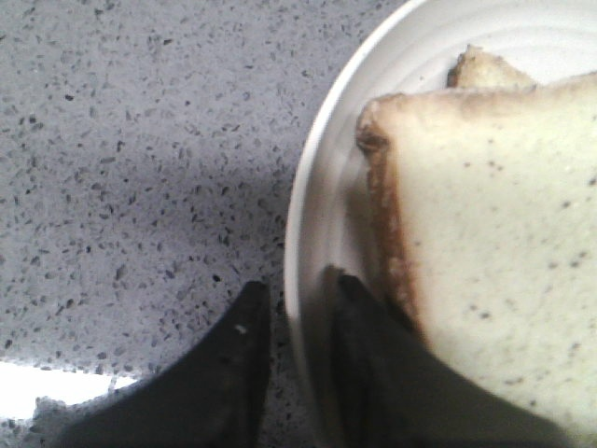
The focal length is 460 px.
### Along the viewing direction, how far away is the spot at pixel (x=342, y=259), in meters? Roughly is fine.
0.13 meters

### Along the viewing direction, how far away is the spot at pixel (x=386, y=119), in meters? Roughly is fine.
0.11 meters

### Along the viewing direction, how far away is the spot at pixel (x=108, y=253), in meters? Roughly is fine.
0.13 meters

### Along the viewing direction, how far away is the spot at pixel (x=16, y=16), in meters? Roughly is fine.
0.14 meters

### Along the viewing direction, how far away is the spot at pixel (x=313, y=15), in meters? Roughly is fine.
0.16 meters

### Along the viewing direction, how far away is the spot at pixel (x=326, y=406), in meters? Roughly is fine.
0.12 meters

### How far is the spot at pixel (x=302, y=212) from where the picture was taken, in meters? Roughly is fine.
0.13 meters

